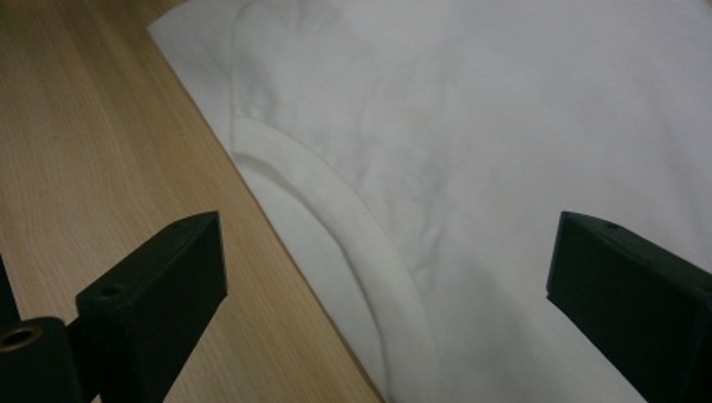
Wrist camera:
distance camera the spot at pixel <329, 209>
In inches, please. Round it. Digits only. -> 6
hey which is further back, the spot at pixel <284, 331> or the spot at pixel <29, 150> -> spot at pixel <29, 150>
Depth comparison between the spot at pixel <425, 215> and the spot at pixel <276, 73>: which is farther? -> spot at pixel <276, 73>
Judging from the image, how far is the spot at pixel <284, 331> from the spot at pixel <329, 209> (inches)? Round it. Digits only. -> 2
How far would I have to move to get from the spot at pixel <276, 73> to the spot at pixel <96, 262> in a straight line (inches)? Round it. Digits only. -> 5
